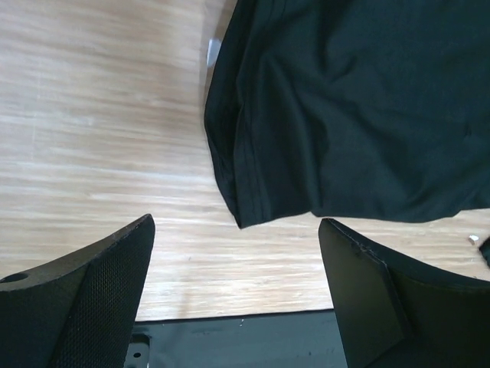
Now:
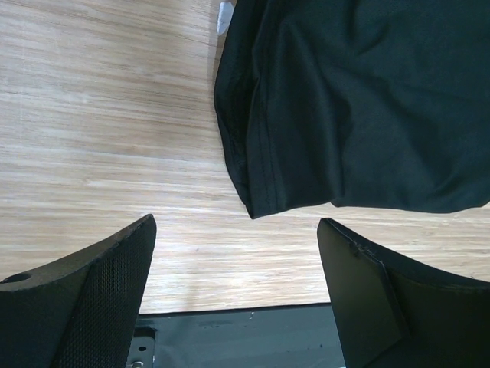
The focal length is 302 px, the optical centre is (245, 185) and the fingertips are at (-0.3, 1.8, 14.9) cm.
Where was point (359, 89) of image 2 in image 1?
[333, 112]
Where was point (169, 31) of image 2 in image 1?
[165, 63]
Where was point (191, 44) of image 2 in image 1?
[184, 74]
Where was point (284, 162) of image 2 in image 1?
[268, 177]
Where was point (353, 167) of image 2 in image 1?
[331, 181]
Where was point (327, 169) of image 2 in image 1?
[307, 183]
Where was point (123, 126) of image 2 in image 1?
[123, 145]
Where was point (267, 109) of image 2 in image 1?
[251, 130]
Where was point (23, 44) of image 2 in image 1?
[38, 76]
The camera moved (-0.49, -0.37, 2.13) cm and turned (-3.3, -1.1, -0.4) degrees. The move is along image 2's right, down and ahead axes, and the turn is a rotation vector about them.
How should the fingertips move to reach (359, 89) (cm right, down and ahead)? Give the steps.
In image 1: (333, 112)
Lens distortion: small
Without the rotation = (333, 112) rotated by (3.3, 1.1, 0.4) degrees = (341, 93)
Parallax in x = 341 - 359 = -18 px
Pixels from centre = 341 - 245 = 96 px
Depth = (focal length · move right - pixels from centre · move ahead) / parallax = (302 · (-0.49) - 96 · 2.13) / (-18) = (-147.98 - 204.48) / (-18) = -352.46 / (-18) = 19.6 cm
Right of the camera = (x - centre x) · depth / focal length = (359 - 245) · 19.6 / 302 = 7.4 cm
Down from the camera = (y - centre y) · depth / focal length = (89 - 185) · 19.6 / 302 = -6.2 cm
From the fingertips = (right, down, depth) - fingertips = (7.4, -6.2, 19.6) - (-0.3, 1.8, 14.9) = (7.7, -8.0, 4.7) cm
Would closing now pinch that exact spot? no
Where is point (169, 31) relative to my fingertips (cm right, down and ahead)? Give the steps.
In image 1: (165, 63)
Lens distortion: small, but the shift is too small to rely on once the turn is undone
Depth ≈ 15.4 cm
Right of the camera = (x - centre x) · depth / focal length = (169 - 245) · 15.4 / 302 = -3.9 cm
Down from the camera = (y - centre y) · depth / focal length = (31 - 185) · 15.4 / 302 = -7.9 cm
From the fingertips = (right, down, depth) - fingertips = (-3.9, -7.9, 15.4) - (-0.3, 1.8, 14.9) = (-3.6, -9.7, 0.5) cm
Would closing now pinch that exact spot? no
